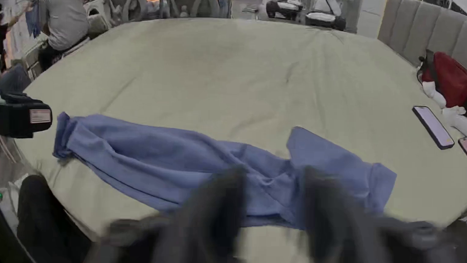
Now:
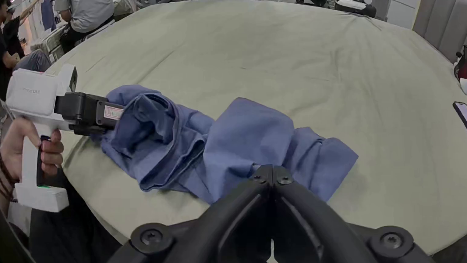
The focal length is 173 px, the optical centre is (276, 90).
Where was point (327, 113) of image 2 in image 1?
[272, 127]
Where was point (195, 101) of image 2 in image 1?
[156, 120]
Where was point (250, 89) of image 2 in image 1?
[204, 108]
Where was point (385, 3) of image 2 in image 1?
[355, 14]
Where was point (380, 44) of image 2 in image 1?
[339, 56]
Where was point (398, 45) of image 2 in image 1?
[359, 55]
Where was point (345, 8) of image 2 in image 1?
[314, 21]
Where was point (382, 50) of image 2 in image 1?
[340, 62]
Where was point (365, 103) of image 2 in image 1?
[312, 116]
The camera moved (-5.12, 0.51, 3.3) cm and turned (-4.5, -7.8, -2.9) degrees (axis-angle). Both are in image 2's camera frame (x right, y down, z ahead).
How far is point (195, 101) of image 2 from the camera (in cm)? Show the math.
Same point in image 1: (156, 120)
Lens distortion: too large to triangulate
Estimated depth ≈ 27.2 cm
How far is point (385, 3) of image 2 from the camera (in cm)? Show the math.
Same point in image 1: (355, 14)
Lens distortion: too large to triangulate
Estimated depth ≈ 251.2 cm
